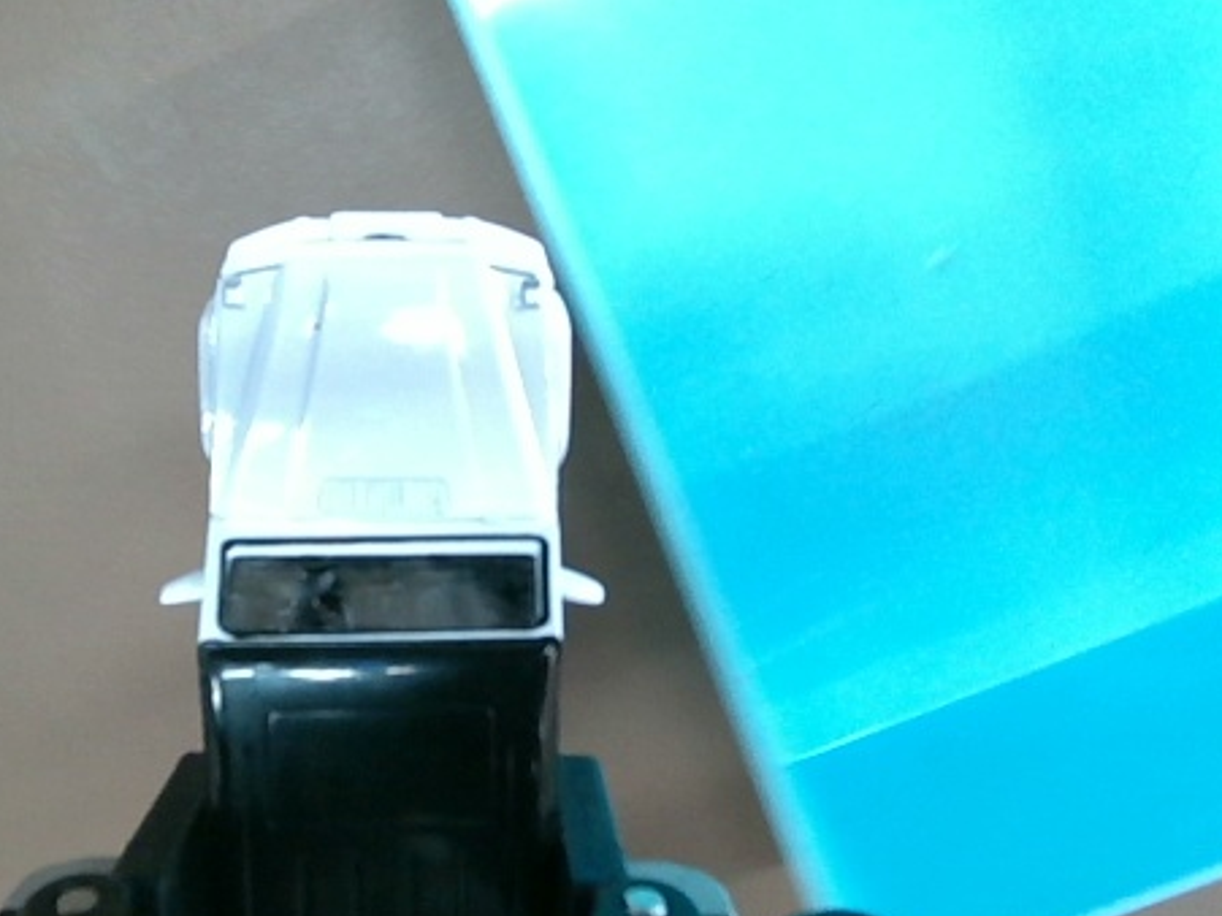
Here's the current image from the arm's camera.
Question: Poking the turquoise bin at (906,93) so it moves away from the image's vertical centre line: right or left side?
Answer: left

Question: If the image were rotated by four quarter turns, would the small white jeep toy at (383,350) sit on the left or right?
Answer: left

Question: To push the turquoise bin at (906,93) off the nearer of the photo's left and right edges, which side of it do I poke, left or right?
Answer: left

